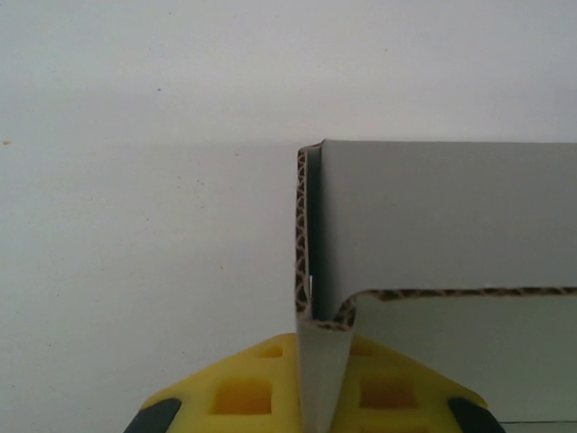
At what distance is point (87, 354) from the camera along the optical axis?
16.4 cm

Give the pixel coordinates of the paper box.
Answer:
(464, 218)

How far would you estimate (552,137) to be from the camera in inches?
10.98

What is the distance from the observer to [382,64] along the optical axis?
28.6cm

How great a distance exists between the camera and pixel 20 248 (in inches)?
7.11

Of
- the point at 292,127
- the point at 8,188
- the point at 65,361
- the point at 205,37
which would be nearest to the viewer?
the point at 65,361

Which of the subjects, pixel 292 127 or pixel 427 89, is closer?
pixel 292 127

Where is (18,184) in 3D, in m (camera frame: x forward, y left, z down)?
(0.195, 0.131, -0.015)

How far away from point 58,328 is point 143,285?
36 mm

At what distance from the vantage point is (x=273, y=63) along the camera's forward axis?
26.7 centimetres

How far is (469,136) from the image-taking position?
0.867 feet

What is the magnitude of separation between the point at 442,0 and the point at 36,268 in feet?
1.206

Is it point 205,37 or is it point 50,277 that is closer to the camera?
point 50,277

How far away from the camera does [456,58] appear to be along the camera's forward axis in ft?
1.002

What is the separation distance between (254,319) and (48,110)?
0.527 feet

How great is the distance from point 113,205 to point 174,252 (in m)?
0.040

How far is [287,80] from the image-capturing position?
0.261m

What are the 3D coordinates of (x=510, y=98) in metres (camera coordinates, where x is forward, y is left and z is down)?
(0.292, -0.166, -0.089)
